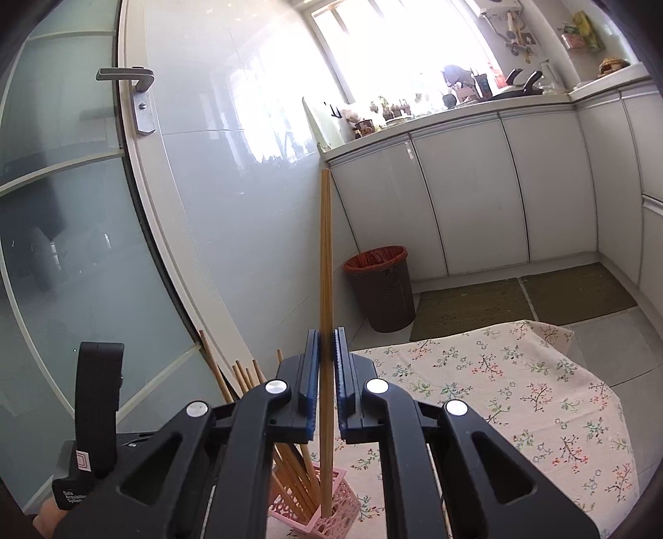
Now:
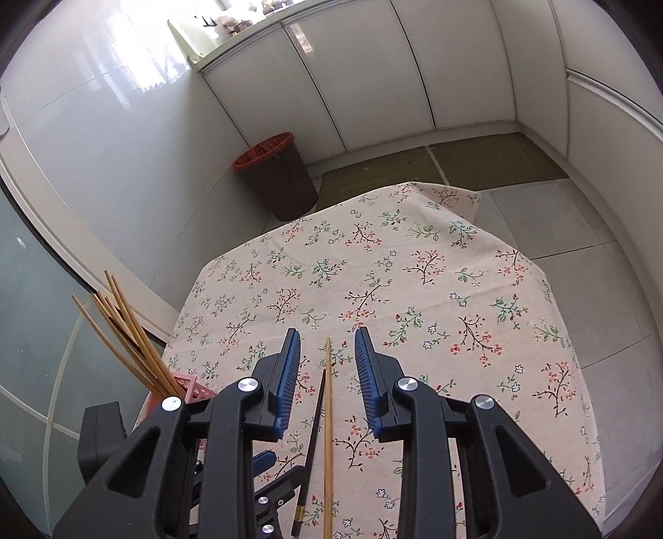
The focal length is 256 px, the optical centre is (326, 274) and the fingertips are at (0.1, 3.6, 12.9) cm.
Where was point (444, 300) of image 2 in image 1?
[550, 424]
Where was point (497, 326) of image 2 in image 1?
[586, 442]
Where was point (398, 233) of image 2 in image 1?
[516, 367]
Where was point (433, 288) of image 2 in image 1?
[543, 414]
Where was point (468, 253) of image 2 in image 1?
[569, 386]
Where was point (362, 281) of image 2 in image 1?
[486, 406]
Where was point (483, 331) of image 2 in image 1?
[577, 447]
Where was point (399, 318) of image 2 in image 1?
[516, 438]
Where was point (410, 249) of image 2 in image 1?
[526, 381]
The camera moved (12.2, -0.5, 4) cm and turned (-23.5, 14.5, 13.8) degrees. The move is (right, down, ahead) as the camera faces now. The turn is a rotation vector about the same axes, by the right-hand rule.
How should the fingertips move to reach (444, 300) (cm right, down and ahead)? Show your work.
Same point in image 1: (550, 424)
Lens distortion: too large to triangulate
Depth by eye ~ 26.4 cm
Right of the camera ~ 13.1 cm
Down from the camera ~ 2.9 cm
Offset = (right, down, depth) - fingertips = (13.1, 2.9, 26.4) - (0.1, 3.6, 12.9) = (13.0, -0.7, 13.5) cm
If I closed now, would that point be between the fingertips? no
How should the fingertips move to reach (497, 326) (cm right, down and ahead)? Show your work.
Same point in image 1: (586, 442)
Lens distortion: too large to triangulate
Depth by eye ~ 21.6 cm
Right of the camera ~ 17.5 cm
Down from the camera ~ 5.3 cm
Offset = (right, down, depth) - fingertips = (17.5, 5.3, 21.6) - (0.1, 3.6, 12.9) = (17.4, 1.7, 8.7) cm
If I closed now, would that point be between the fingertips? no
